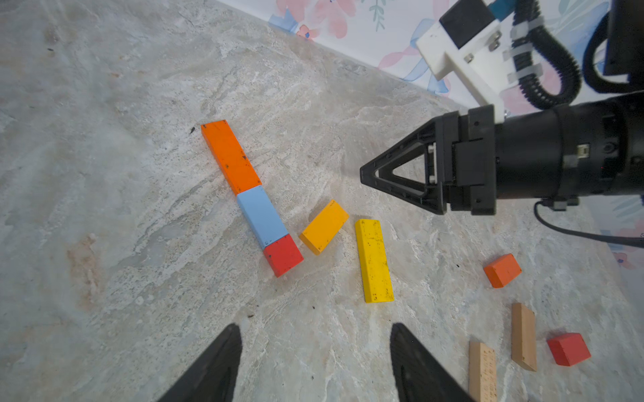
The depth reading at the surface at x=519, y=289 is 35 cm.
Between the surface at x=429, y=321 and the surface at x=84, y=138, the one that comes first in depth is the surface at x=84, y=138.
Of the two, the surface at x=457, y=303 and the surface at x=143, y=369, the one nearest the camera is the surface at x=143, y=369.
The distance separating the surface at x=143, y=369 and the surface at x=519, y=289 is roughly 48 cm.
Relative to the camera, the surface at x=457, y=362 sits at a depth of 26 cm.
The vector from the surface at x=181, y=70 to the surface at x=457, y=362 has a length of 48 cm.
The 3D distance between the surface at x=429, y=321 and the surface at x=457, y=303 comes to 6 cm.
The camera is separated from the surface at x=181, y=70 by 29 cm.
